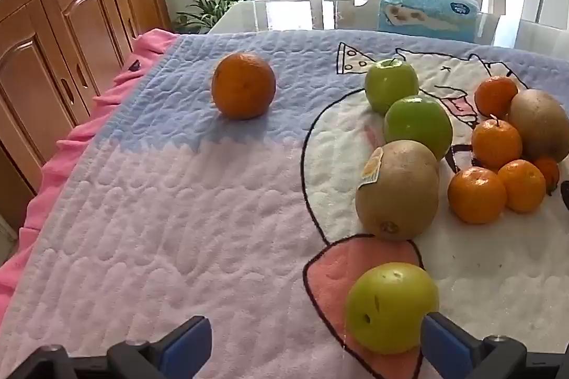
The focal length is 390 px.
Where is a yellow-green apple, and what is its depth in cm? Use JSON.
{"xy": [390, 308], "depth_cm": 17.1}
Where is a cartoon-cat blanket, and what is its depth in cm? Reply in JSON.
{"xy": [157, 227], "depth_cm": 24.5}
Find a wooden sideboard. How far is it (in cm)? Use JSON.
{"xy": [37, 33], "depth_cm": 84.0}
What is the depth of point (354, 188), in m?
0.262
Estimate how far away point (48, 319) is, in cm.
20.0
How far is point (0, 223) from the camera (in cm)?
114.3
